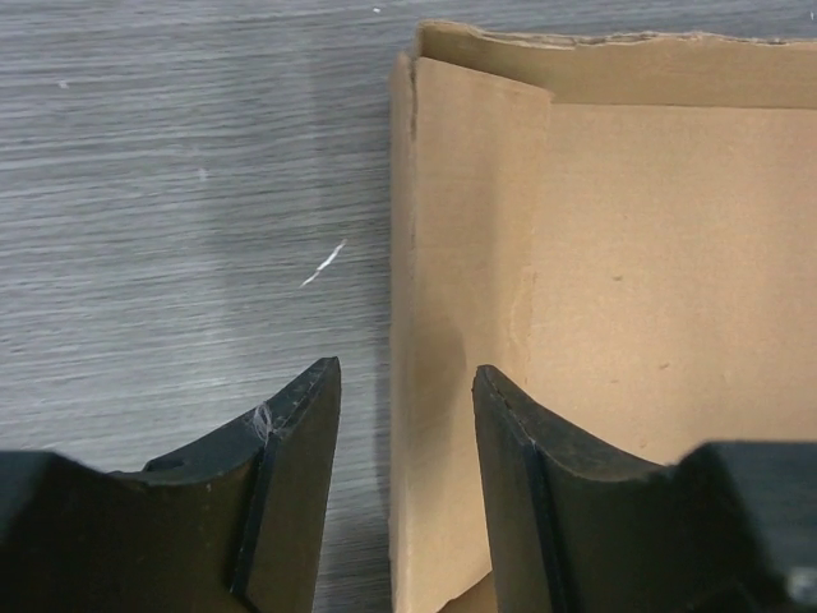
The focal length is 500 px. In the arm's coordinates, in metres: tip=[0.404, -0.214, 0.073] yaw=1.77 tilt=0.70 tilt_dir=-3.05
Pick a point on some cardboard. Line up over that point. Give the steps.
Cardboard: pixel (605, 201)
Where the gripper would land: (401, 365)
Error right in the picture ≈ 0.087 m
Error up in the picture ≈ 0.051 m
Picture right, in the arm's axes = (cos(yaw), sin(yaw)) = (cos(1.77), sin(1.77)) = (-0.198, 0.980)
Picture up, in the arm's axes = (-sin(yaw), cos(yaw)) = (-0.980, -0.198)
Move = error right × picture right + error up × picture up = 0.087 × (-0.198, 0.980) + 0.051 × (-0.980, -0.198) = (-0.067, 0.075) m
New position = tip + move = (0.404, -0.214) + (-0.067, 0.075) = (0.337, -0.139) m
Distance to move = √((-0.067)² + 0.075²) = 0.101 m
Lined up to begin with (within 0.02 m)? 0.101 ≥ 0.02, so no
